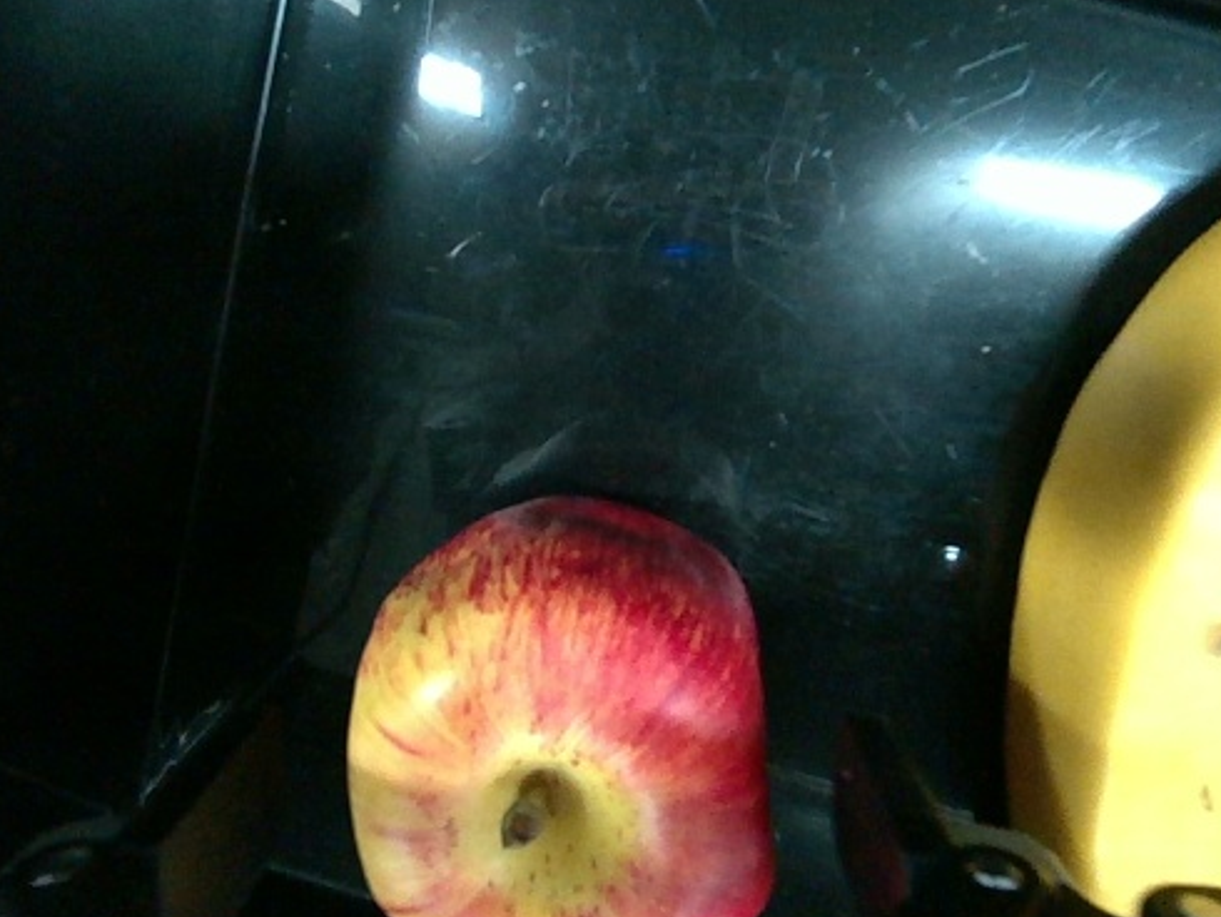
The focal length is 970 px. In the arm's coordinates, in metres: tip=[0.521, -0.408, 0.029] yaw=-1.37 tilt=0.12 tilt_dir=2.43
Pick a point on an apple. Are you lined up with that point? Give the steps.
Apple: pixel (556, 741)
Where the gripper would land: (557, 767)
Error right in the image ~ 0.006 m
Error up in the image ~ 0.022 m
Image right, in the arm's axes = (cos(yaw), sin(yaw)) = (cos(-1.37), sin(-1.37)) = (0.199, -0.980)
Image up, in the arm's axes = (-sin(yaw), cos(yaw)) = (0.980, 0.199)
Move = error right * image right + error up * image up = 0.006 * (0.199, -0.980) + 0.022 * (0.980, 0.199) = (0.023, -0.002) m
New position = tip + move = (0.521, -0.408) + (0.023, -0.002) = (0.544, -0.410) m
Distance to move = sqrt(0.023**2 + (-0.002)**2) = 0.023 m
Lined up (within 0.02 m)? 0.023 >= 0.02, so no
